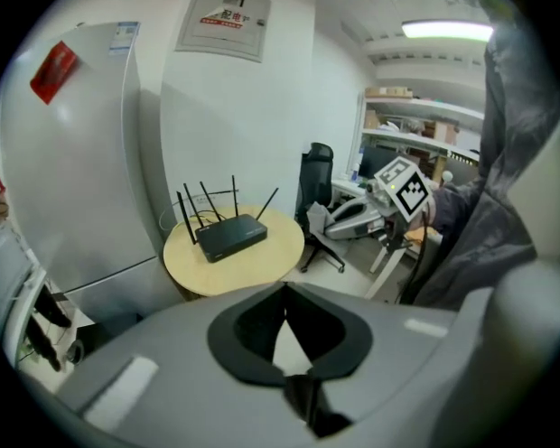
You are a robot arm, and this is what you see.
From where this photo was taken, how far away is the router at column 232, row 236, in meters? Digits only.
0.467
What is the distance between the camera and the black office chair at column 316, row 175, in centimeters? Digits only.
117.0
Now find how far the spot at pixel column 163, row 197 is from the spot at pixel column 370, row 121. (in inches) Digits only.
82.5
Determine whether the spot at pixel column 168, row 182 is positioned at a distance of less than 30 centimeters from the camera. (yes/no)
no
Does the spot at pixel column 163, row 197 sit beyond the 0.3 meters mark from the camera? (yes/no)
yes
